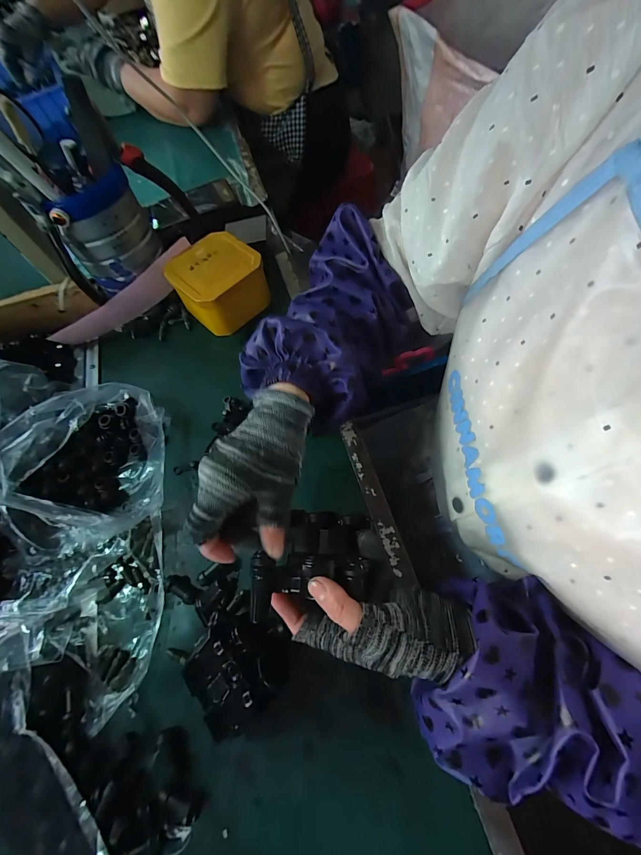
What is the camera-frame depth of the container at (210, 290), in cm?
44.4
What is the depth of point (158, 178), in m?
0.414
